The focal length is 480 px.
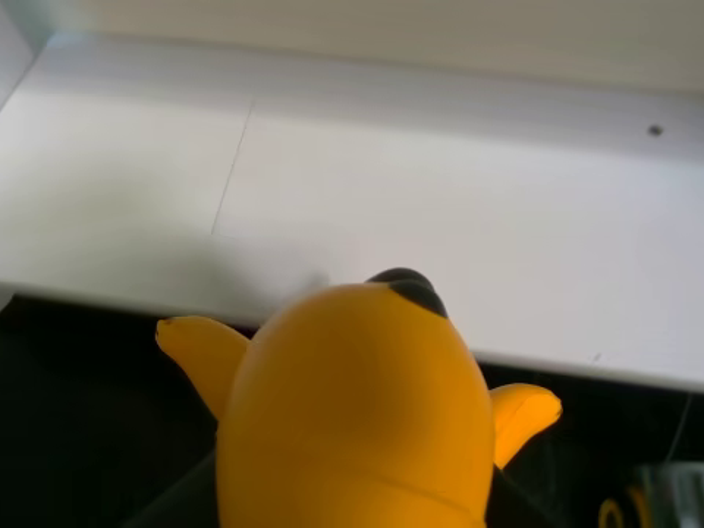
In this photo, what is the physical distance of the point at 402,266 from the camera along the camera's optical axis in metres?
0.246

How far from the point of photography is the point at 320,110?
0.297m

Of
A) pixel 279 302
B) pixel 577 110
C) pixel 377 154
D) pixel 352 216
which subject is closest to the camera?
pixel 279 302

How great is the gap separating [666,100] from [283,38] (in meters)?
0.247

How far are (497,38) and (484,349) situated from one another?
7.49 inches

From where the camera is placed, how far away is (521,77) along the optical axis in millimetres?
316

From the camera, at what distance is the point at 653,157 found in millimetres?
289

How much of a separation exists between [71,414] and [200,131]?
7.68 inches

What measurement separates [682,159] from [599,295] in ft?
0.374

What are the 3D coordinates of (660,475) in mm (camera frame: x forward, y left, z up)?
(240, -150, -103)

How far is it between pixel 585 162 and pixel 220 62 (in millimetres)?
238

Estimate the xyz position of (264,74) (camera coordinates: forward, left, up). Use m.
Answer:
(0.311, 0.058, 0.126)

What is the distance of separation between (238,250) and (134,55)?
0.177 metres

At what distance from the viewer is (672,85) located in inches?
12.18

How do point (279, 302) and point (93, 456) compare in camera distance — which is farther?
point (93, 456)

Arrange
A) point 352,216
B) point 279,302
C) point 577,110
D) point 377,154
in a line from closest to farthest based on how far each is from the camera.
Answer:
point 279,302 < point 352,216 < point 377,154 < point 577,110

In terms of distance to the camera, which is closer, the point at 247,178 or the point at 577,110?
the point at 247,178

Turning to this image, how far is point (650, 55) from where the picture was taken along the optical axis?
292mm

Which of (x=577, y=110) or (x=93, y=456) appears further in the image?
(x=577, y=110)

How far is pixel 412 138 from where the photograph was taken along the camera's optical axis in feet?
0.945

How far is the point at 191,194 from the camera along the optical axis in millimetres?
263

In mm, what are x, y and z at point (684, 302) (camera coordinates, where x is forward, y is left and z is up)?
(243, -162, -19)

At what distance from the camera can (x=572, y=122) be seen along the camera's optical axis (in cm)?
29.9
